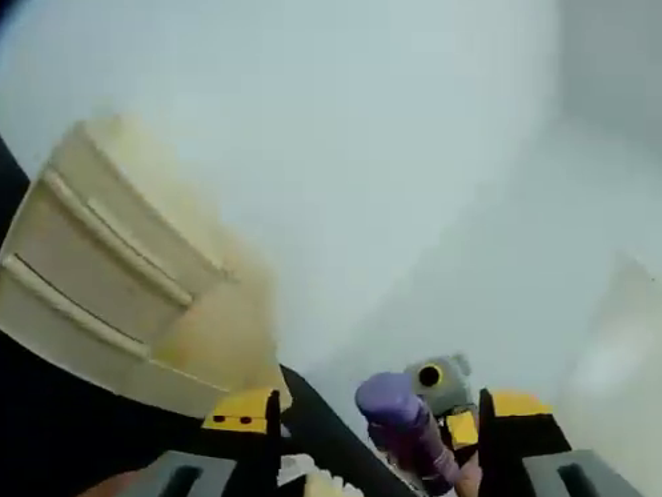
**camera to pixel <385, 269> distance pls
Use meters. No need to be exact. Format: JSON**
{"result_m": 0.71}

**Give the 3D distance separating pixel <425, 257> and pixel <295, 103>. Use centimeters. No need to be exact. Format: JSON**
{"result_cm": 58}

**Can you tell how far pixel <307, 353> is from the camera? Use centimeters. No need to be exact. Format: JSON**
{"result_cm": 70}

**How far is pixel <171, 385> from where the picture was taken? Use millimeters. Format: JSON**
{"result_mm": 188}

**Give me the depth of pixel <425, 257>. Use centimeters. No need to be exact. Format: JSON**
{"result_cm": 78}

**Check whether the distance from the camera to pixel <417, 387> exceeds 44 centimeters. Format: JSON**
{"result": false}

